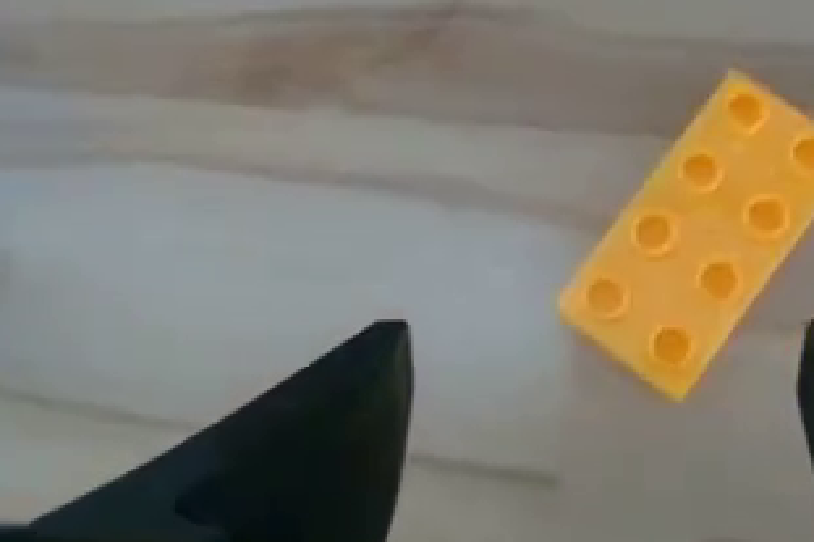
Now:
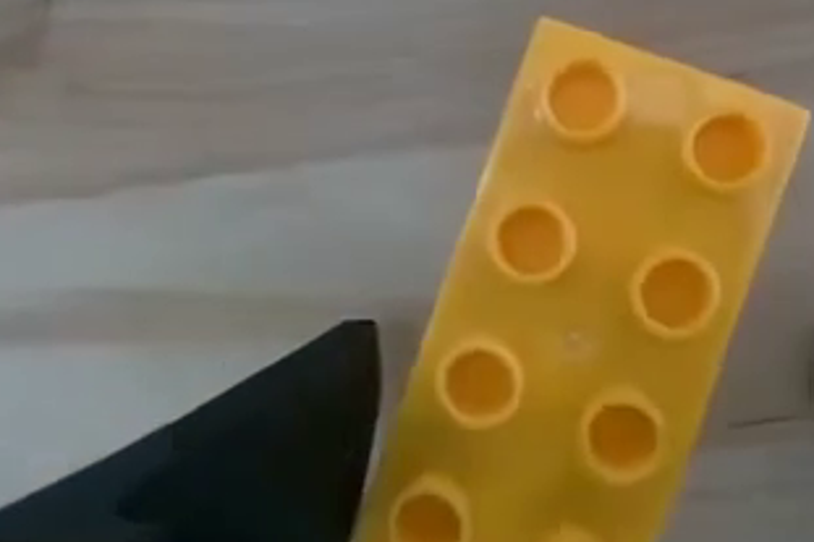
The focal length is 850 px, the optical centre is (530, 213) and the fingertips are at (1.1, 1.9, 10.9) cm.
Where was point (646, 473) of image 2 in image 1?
[726, 301]
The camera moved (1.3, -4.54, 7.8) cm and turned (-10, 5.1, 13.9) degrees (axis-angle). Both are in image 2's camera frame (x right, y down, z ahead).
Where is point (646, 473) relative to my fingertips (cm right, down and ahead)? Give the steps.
Same point in image 1: (726, 301)
Lens distortion: small
Corrected for the turn = (726, 301) rotated by (10, -5.1, -13.9) degrees = (646, 113)
Parallax in y = 113 - 473 = -360 px
Pixels from centre = 113 - 213 = -100 px
Depth = (focal length * move down - pixels from centre * move ahead) / parallax = (850 * (-4.54) - (-100) * 7.8) / (-360) = (-3859 - (-780)) / (-360) = -3079 / (-360) = 8.6 cm
Right of the camera = (x - centre x) * depth / focal length = (646 - 530) * 8.6 / 850 = 1.2 cm
Down from the camera = (y - centre y) * depth / focal length = (473 - 213) * 8.6 / 850 = 2.6 cm
From the fingertips = (right, down, depth) - fingertips = (1.2, 2.6, 8.6) - (1.1, 1.9, 10.9) = (0.1, 0.7, -2.3) cm
Between the fingers? yes
